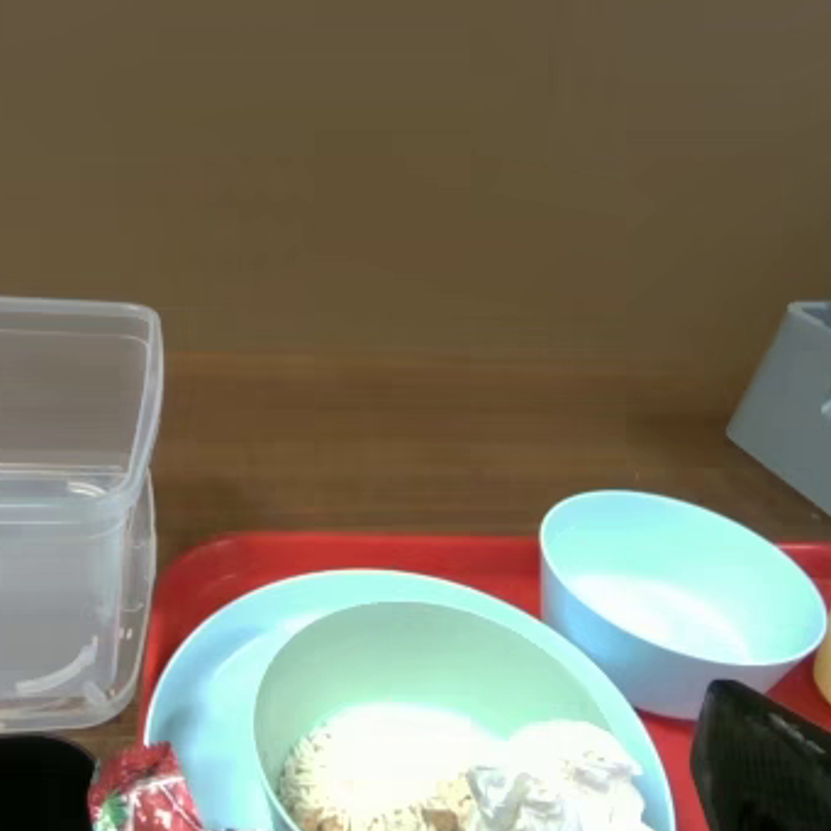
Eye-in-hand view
> Which way, left or right, is the wrong direction to pan the camera to centre the crumpled tissue at x=559, y=793?
[a] left
[b] right
a
> Where would you grab the crumpled tissue at x=559, y=793, its left or right side, to pull it out toward the nearest side edge of the image?
[a] right
[b] left
a
